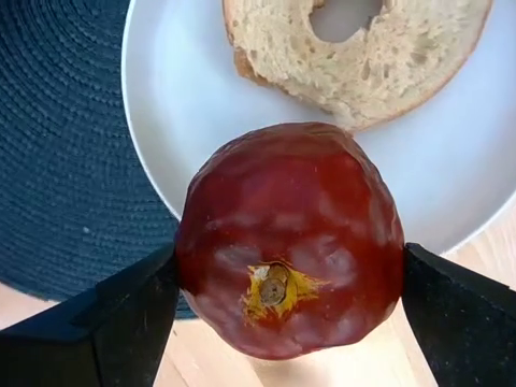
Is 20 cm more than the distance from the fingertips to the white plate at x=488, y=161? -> yes
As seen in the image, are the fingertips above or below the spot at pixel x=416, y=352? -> above
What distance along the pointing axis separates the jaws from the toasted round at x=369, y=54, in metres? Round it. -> ~0.05 m
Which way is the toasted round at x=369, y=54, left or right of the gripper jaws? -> right
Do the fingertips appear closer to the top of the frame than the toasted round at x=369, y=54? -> no
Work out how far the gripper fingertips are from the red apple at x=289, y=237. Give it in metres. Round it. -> ~0.03 m
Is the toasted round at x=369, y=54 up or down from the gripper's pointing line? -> up
